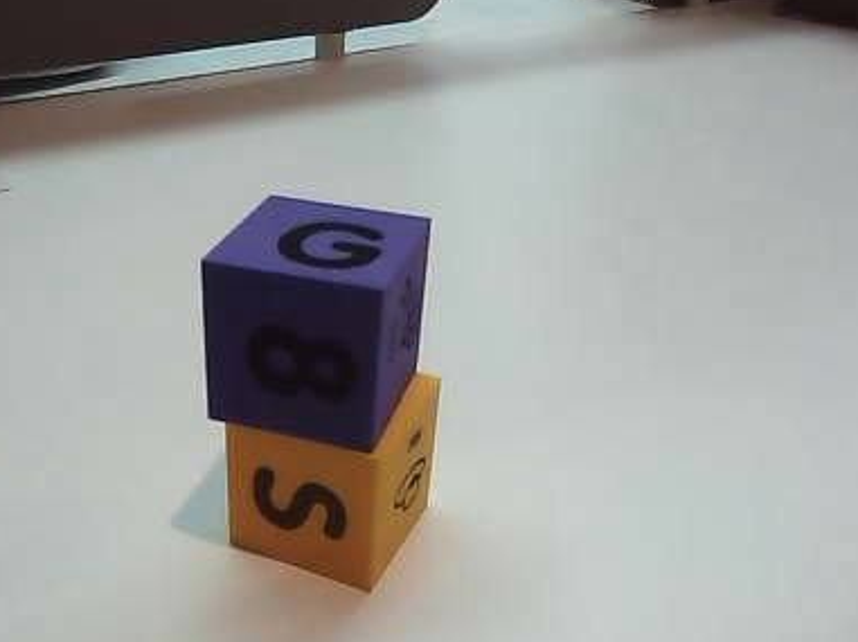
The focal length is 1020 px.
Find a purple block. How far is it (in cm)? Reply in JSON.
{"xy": [314, 289], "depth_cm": 26.6}
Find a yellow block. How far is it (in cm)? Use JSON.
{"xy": [318, 507], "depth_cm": 30.6}
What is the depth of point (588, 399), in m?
0.406
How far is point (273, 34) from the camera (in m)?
0.769
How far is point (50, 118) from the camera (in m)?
0.687
